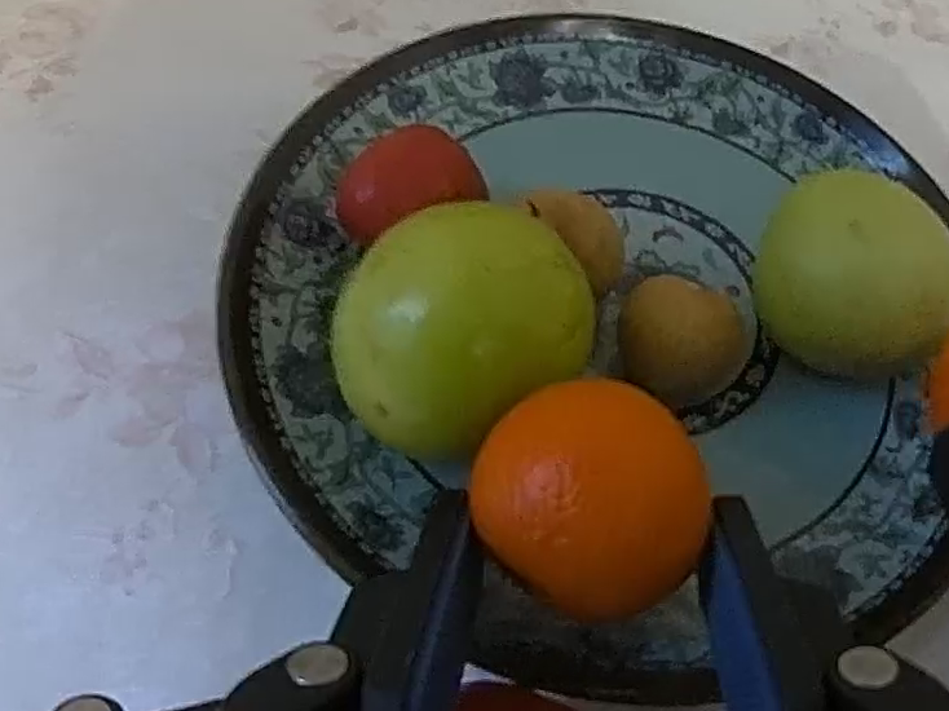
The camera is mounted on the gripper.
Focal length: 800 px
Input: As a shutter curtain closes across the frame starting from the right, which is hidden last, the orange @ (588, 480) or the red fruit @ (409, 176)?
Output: the red fruit
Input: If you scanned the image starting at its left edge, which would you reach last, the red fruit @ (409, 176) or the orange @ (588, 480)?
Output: the orange
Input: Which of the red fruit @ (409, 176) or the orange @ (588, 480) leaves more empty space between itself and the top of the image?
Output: the orange
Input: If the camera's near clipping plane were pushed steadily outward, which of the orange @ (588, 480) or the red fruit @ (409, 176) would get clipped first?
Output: the orange
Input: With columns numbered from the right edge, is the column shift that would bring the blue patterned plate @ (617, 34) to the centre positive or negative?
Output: positive
